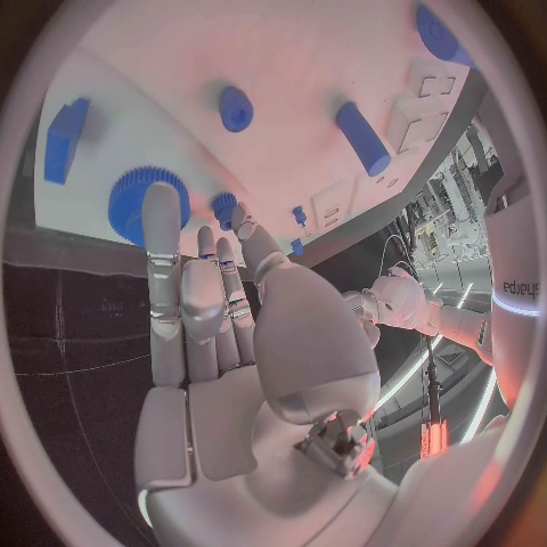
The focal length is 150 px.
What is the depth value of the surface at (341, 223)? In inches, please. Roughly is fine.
About 12 in from the camera.

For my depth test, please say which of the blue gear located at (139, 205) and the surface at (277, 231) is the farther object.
The surface at (277, 231) is deeper.

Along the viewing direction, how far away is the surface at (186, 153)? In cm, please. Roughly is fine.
Depth: 8 cm.

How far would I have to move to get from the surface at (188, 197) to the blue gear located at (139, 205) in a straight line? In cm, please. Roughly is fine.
4 cm or so.

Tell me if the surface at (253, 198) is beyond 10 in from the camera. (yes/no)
No

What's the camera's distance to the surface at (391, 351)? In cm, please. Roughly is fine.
Looks like 102 cm.

